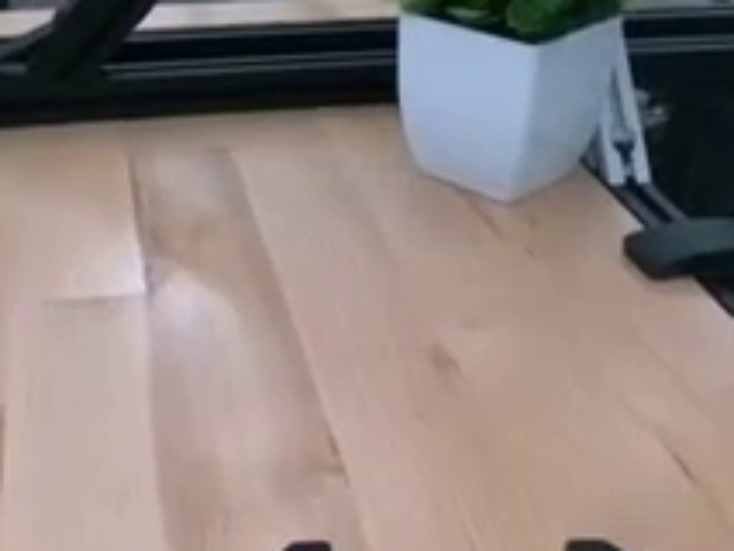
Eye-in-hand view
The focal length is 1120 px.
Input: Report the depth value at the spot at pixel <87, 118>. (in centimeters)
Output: 52.1 centimeters.
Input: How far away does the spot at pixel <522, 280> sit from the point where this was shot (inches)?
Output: Estimated at 15.8 inches.
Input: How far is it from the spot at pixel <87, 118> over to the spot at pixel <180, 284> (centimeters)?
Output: The distance is about 16.2 centimeters.
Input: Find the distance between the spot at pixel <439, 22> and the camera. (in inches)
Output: About 17.1 inches.
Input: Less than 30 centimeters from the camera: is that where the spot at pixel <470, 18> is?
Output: nope
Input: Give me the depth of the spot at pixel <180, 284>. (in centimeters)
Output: That's 39.2 centimeters.
